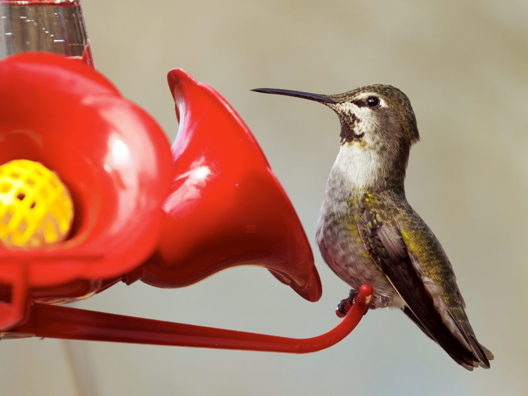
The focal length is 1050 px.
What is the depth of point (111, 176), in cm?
24.1
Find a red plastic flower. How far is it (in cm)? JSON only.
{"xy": [46, 136], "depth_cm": 24.7}
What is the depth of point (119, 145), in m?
0.241
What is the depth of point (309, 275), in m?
0.303
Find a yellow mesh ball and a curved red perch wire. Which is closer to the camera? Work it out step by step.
Yellow mesh ball: pixel (24, 205), depth ≈ 23.0 cm
Curved red perch wire: pixel (176, 332), depth ≈ 26.3 cm
Comparison: 23.0 < 26.3
Closer to the camera: yellow mesh ball
